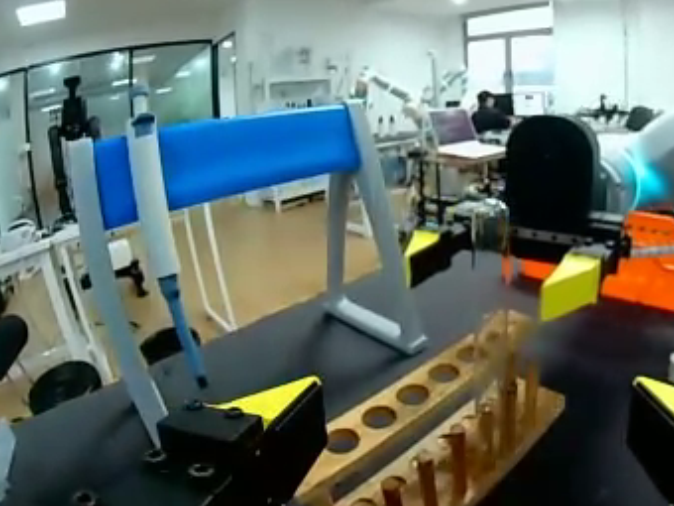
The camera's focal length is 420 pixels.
What depth does the camera see the point at x=439, y=90 at? I need it in m.
Answer: 3.23 m
I want to know how far the point at x=199, y=88 is from the camera. I need it in m.
Answer: 5.48 m
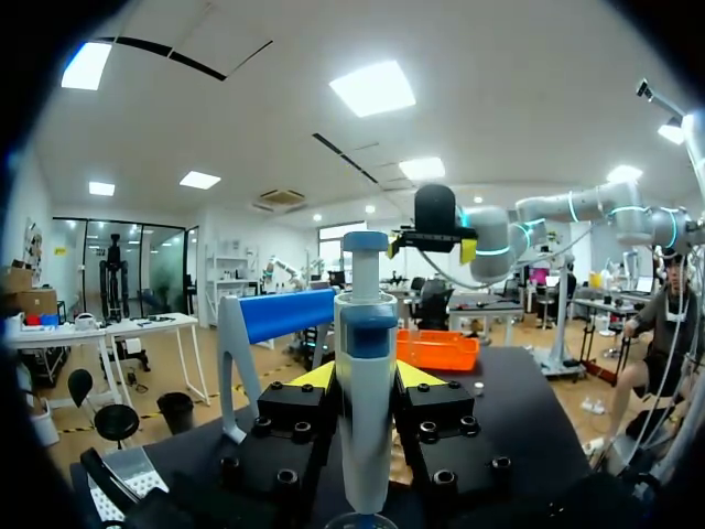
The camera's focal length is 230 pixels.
What depth does the camera see the point at x=243, y=200 at? I need it in m.
Answer: 4.03 m
I want to know how far the point at x=329, y=219 is from the camera. I need it in m.
Answer: 5.79 m
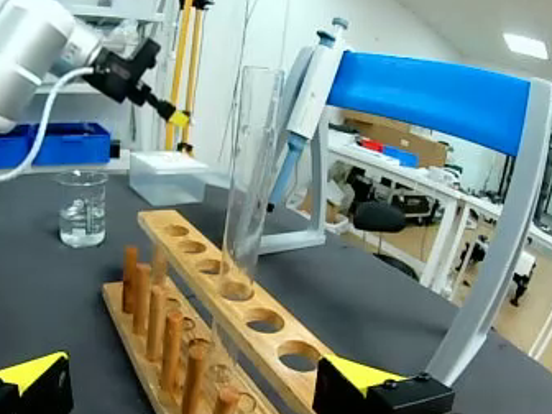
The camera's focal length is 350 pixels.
What depth does the camera see the point at x=216, y=125 at? I need it in m.
Answer: 2.63 m
I want to know how far the point at x=229, y=214 is from the camera. I need it in m.
Answer: 0.19 m
